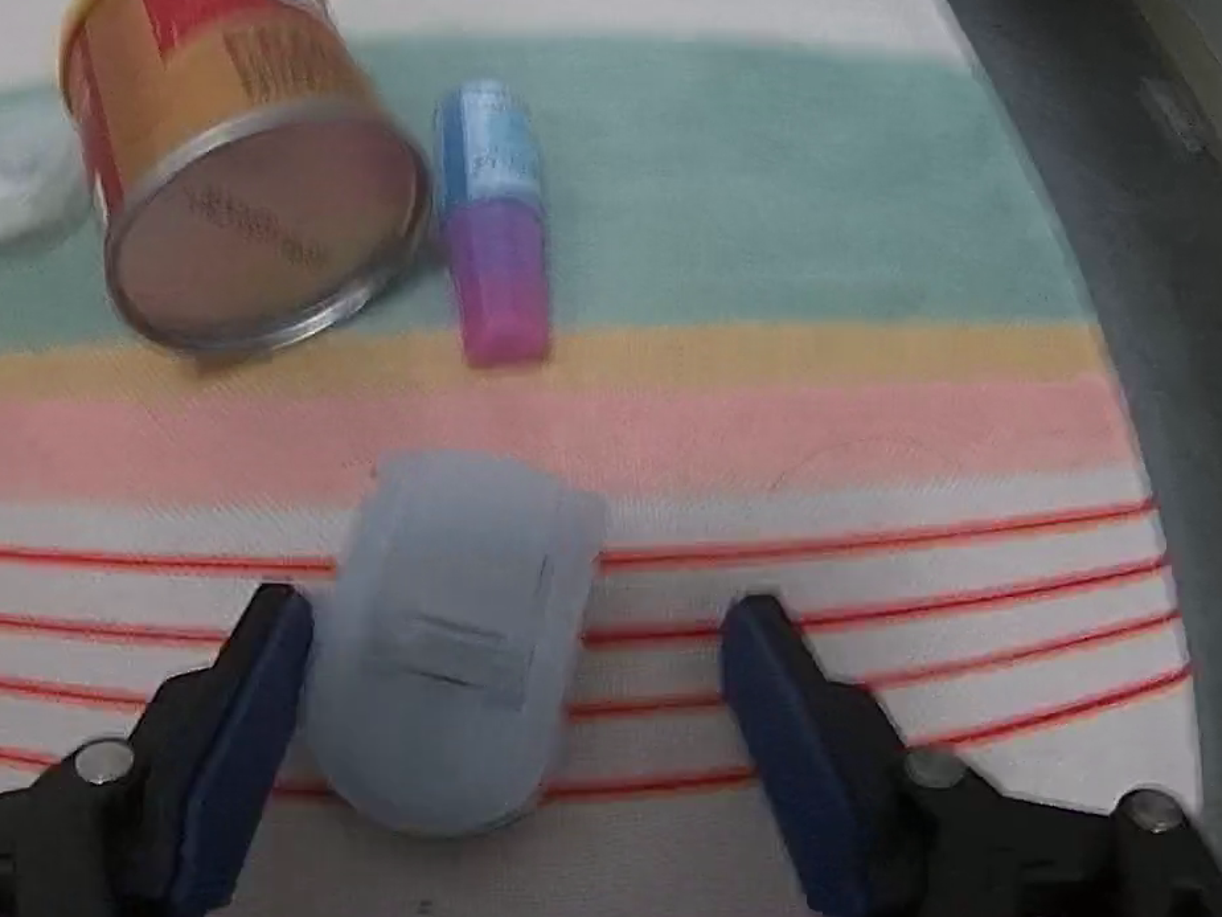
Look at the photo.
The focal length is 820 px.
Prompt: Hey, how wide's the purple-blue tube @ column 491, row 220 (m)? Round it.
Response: 0.02 metres

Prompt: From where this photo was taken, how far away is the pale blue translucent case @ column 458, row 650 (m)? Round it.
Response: 0.11 metres

